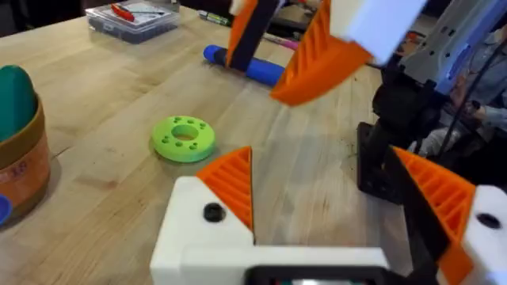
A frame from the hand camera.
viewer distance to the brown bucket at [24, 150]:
0.247 metres
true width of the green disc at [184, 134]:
0.085 metres
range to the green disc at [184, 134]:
0.432 metres
